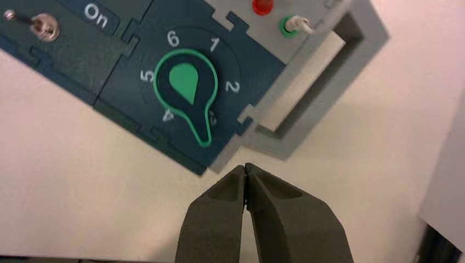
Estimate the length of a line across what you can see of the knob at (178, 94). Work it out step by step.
True span ≈ 3.8 cm
Endpoints: (154, 92), (214, 99)
Apparent span = √((214 − 154)² + (99 − 92)²) = 60 px
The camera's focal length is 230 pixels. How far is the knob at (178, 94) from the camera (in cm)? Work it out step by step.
Distance from the camera = focal length × true span ÷ apparent span = 230 × 3.8 ÷ 60 = 14.6 cm
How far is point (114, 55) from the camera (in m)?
0.162
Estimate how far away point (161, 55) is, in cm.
16.3
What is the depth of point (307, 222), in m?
0.073
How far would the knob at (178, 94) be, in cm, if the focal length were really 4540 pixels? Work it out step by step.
Distance from the camera = focal length × true span ÷ apparent span = 4540 × 3.8 ÷ 60 = 287.5 cm
